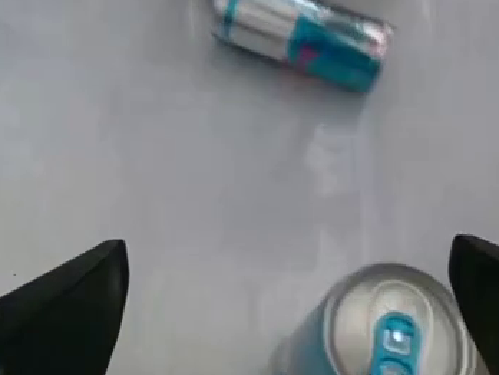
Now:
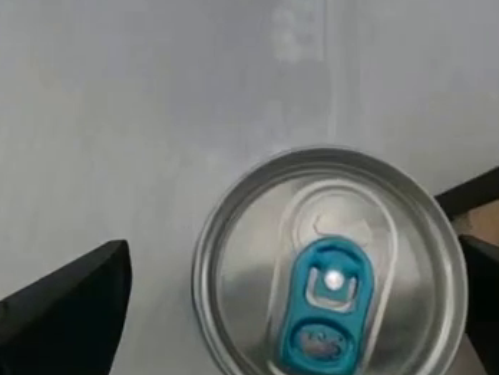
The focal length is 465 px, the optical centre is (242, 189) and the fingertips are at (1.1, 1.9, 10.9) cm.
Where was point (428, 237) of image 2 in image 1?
[448, 311]
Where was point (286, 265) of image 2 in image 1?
[371, 328]
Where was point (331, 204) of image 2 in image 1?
[392, 294]
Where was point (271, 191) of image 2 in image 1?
[357, 288]
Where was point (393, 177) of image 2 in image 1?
[425, 278]
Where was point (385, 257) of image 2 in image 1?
[425, 323]
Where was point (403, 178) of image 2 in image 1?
[431, 278]
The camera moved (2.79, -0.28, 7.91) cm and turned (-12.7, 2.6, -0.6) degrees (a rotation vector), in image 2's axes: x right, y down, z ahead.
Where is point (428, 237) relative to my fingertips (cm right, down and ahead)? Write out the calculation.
Same point in image 1: (448, 311)
Lens distortion: small
With the camera's turn undone = (448, 311) rotated by (12.7, -2.6, 0.6) degrees = (416, 206)
Disparity in y = 206 - 237 = -31 px
Pixels from centre = 206 - 189 = 17 px
Depth = (focal length × move down - pixels from centre × move ahead) / disparity = (465 × (-0.28) - 17 × 7.91) / (-31) = (-130.2 - 134.47) / (-31) = -264.67 / (-31) = 8.5 cm
Right of the camera = (x - centre x) × depth / focal length = (428 - 242) × 8.5 / 465 = 3.4 cm
Down from the camera = (y - centre y) × depth / focal length = (237 - 189) × 8.5 / 465 = 0.9 cm
From the fingertips = (right, down, depth) - fingertips = (3.4, 0.9, 8.5) - (1.1, 1.9, 10.9) = (2.3, -1.0, -2.4) cm
Between the fingers? maybe
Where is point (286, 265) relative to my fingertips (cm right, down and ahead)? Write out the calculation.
Same point in image 1: (371, 328)
Lens distortion: small
With the camera's turn undone = (371, 328) rotated by (12.7, -2.6, 0.6) degrees = (343, 221)
Disparity in x = 343 - 286 = 57 px
Pixels from centre = 343 - 242 = 101 px
Depth = (focal length × move right - pixels from centre × move ahead) / disparity = (465 × 2.79 - 101 × 7.91) / 57 = (1297.35 - 798.91) / 57 = 498.44 / 57 = 8.7 cm
Right of the camera = (x - centre x) × depth / focal length = (286 - 242) × 8.7 / 465 = 0.8 cm
Down from the camera = (y - centre y) × depth / focal length = (265 - 189) × 8.7 / 465 = 1.4 cm
From the fingertips = (right, down, depth) - fingertips = (0.8, 1.4, 8.7) - (1.1, 1.9, 10.9) = (-0.3, -0.5, -2.2) cm
Between the fingers? maybe
